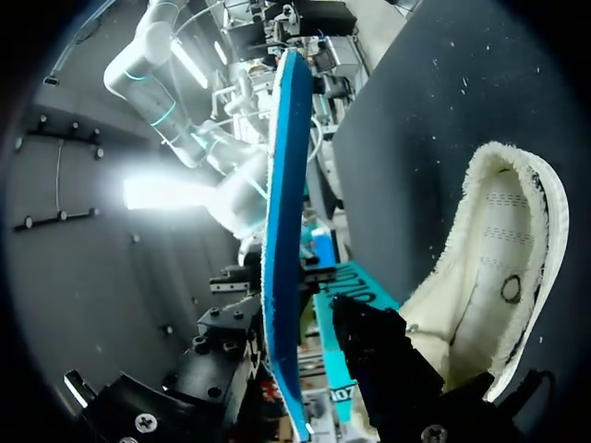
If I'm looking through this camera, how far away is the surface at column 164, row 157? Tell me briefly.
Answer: About 9.3ft.
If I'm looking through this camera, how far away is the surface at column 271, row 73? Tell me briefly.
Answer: About 5.1ft.
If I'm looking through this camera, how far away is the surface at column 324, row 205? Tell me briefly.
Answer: About 4.1ft.
